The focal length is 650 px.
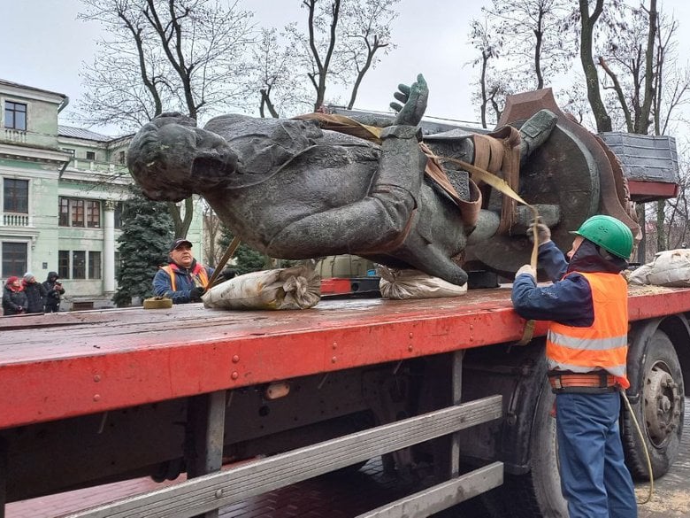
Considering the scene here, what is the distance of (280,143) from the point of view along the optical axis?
3.35m

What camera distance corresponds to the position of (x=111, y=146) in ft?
139

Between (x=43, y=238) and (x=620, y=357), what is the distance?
3885 cm

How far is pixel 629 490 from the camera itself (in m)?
3.37

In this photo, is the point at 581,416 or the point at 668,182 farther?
the point at 668,182

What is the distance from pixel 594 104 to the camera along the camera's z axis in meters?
14.0

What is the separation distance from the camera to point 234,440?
2.78 m

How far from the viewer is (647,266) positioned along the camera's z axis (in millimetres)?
5520

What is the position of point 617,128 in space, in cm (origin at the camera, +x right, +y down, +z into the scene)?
(947, -453, 2261)

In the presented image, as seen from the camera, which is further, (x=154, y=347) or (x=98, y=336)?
(x=98, y=336)

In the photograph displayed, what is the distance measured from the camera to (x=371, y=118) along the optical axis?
4.31m

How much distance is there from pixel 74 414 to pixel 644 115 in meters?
17.6

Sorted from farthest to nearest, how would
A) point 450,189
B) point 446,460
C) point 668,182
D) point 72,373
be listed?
point 668,182 → point 450,189 → point 446,460 → point 72,373

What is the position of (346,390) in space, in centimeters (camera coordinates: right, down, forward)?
(1, 65, 325)

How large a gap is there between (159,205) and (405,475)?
2018cm

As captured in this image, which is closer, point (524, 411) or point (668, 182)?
point (524, 411)

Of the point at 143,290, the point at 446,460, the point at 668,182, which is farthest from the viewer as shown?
the point at 143,290

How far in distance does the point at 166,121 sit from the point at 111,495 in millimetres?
2875

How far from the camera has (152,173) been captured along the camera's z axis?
9.72ft

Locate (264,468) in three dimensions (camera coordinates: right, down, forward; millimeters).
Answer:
(-258, 677, 2111)

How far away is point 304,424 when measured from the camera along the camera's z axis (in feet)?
10.2

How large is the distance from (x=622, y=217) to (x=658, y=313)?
37.3 inches

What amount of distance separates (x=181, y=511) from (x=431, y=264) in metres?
2.46
